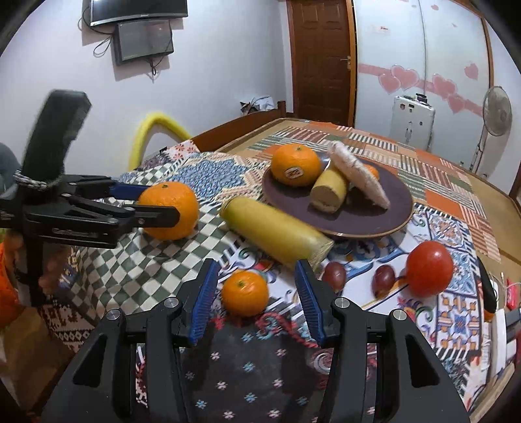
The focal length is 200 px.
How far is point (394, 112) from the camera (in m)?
1.170
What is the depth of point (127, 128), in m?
0.983
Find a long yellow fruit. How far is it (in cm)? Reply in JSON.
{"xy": [274, 231], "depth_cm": 16.2}
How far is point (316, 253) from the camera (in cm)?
14.0
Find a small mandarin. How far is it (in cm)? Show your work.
Pixel: (245, 293)
Opposite edges: (220, 293), (269, 293)
Size in pixels = 269 - 220 = 49 px
Physical size ≈ 3.3 cm
Depth = focal length · physical size / size in pixels = 200 · 3.3 / 49 = 13.5 cm
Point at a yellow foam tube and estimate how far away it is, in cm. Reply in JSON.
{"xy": [156, 118], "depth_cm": 110.0}
